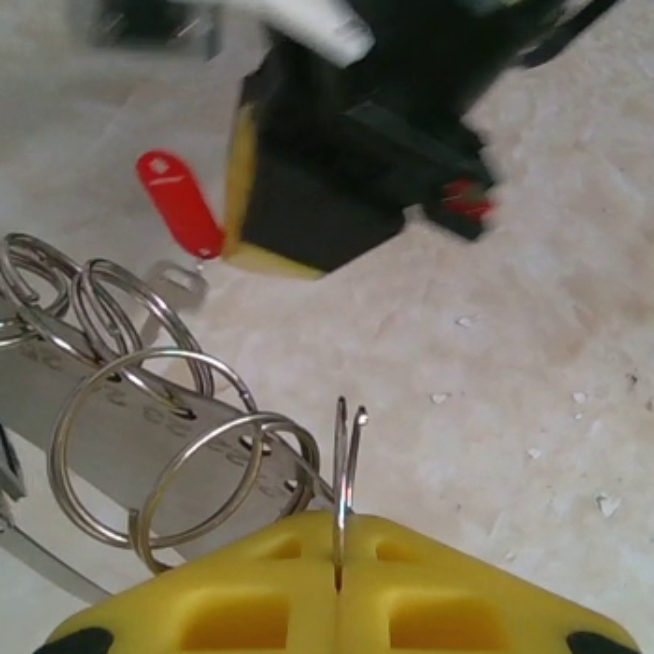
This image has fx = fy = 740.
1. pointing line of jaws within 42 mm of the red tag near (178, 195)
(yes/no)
No
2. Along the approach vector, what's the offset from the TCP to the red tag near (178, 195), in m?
Around 0.18 m
